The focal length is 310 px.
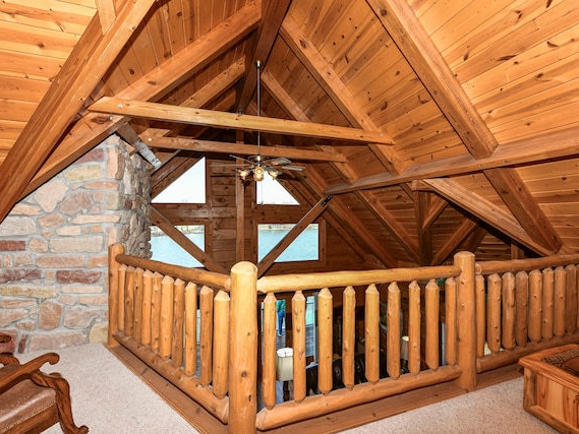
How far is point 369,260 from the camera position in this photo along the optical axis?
7587 mm

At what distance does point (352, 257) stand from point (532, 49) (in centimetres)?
617

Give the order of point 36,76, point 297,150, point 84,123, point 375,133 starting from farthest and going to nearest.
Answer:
point 297,150 > point 375,133 > point 84,123 > point 36,76

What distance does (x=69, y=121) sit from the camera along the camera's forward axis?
2.16 m

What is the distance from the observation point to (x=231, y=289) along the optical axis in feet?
5.56

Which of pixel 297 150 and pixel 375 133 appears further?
pixel 297 150

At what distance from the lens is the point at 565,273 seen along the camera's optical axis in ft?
8.76

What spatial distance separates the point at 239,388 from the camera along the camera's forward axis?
5.51 feet

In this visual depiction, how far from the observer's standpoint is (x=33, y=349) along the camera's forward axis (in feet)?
9.76

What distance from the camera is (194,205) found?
6.43 m

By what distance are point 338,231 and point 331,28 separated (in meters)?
5.00

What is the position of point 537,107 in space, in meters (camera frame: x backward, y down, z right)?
(-2.26, -0.81, 1.84)

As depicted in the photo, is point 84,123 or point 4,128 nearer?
point 4,128

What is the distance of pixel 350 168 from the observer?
5.04m

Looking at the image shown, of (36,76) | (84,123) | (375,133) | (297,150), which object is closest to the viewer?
(36,76)

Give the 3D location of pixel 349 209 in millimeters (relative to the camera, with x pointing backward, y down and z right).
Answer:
(-6439, -147, 1252)

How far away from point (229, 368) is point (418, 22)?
8.78ft

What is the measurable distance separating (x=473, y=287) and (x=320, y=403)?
1319 millimetres

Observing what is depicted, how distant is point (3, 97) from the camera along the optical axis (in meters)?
2.06

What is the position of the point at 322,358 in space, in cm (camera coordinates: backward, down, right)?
(-189, 86, 20)

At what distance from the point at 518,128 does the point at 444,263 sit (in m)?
3.97

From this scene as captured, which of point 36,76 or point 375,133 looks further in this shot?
point 375,133

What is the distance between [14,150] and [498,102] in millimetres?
3662
